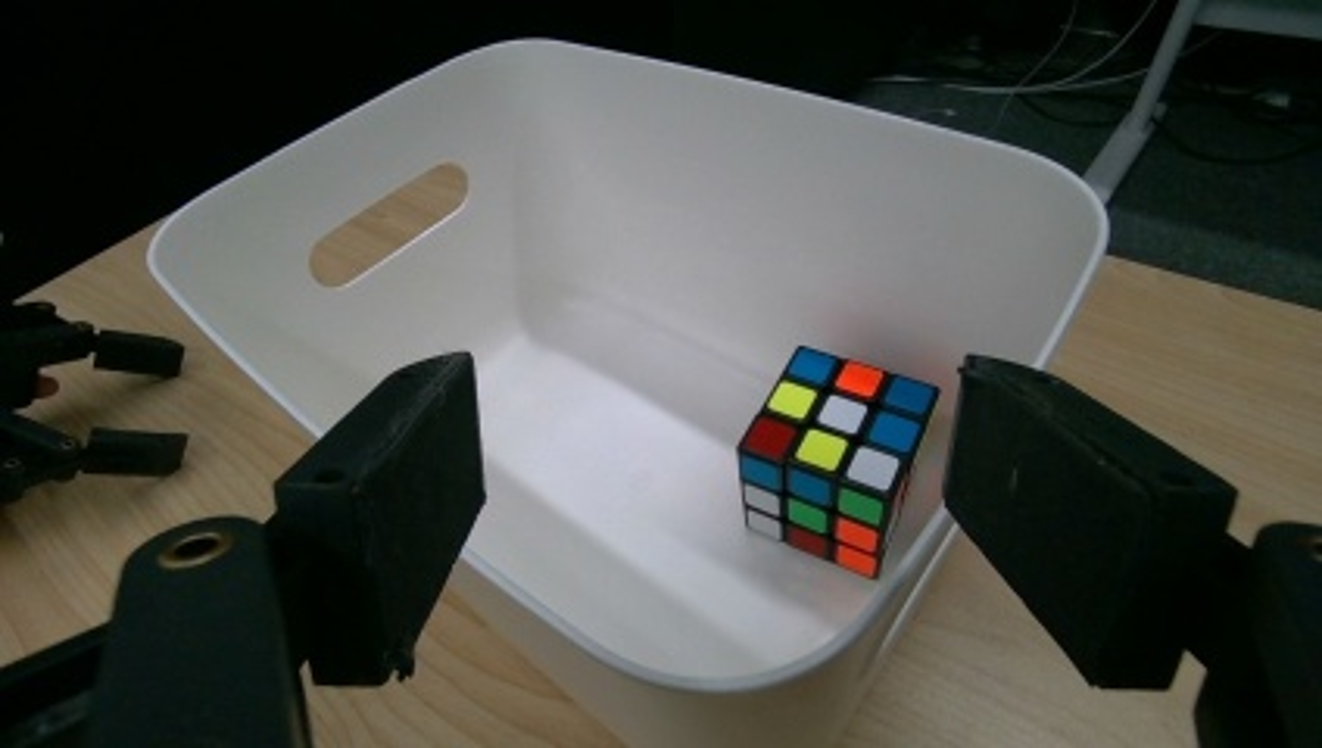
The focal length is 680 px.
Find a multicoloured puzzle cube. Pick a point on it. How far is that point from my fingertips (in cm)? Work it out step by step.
Where the fingertips would meet: pixel (713, 413), depth: about 11.2 cm
Multicoloured puzzle cube: pixel (834, 437), depth: about 23.9 cm
Forward = object depth - fingertip depth = 23.9 - 11.2 = 12.7 cm
Right of the fingertips: about 5.3 cm
Down from the fingertips: about 1.6 cm
Distance = sqrt(forward^2 + right^2 + down^2) = sqrt(12.7^2 + 5.3^2 + 1.6^2) = 13.9 cm
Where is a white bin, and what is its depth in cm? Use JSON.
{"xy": [712, 219], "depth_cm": 29.5}
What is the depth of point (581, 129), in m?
0.310
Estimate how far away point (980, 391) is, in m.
0.091
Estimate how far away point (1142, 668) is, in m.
0.071
